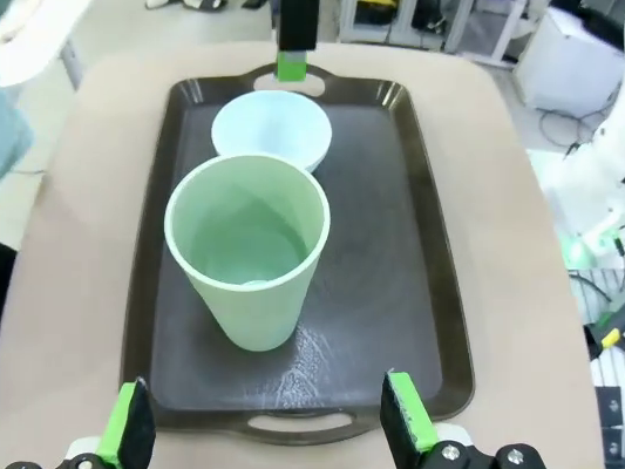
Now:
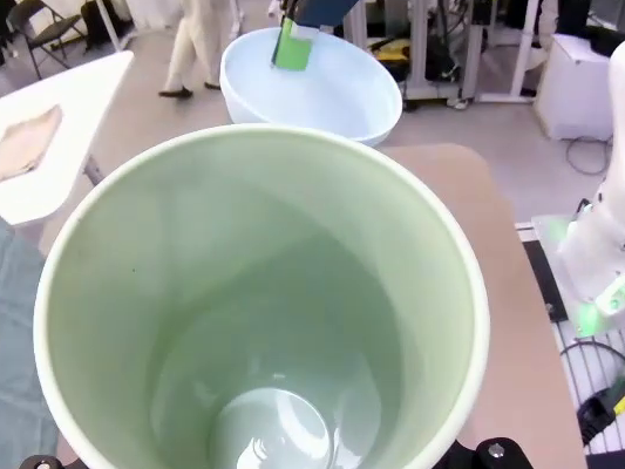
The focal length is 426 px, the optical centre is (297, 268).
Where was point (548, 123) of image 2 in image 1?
[525, 90]
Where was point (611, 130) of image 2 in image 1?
[587, 109]
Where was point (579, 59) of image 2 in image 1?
[569, 34]
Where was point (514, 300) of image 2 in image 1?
[521, 206]
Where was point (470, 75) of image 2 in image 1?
[457, 30]
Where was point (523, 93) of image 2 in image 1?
[505, 58]
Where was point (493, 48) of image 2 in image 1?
[480, 13]
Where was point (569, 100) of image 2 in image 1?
[551, 71]
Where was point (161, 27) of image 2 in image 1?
out of view
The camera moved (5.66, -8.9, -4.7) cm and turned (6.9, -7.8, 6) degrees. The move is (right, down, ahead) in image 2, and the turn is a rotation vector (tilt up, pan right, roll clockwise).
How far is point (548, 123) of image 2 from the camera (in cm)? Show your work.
Match in image 1: (525, 90)
Lens distortion: too large to triangulate
Depth by eye: about 179.6 cm
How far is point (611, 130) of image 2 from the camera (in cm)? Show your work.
Match in image 1: (587, 109)
Lens distortion: too large to triangulate
Depth by eye: about 170.8 cm
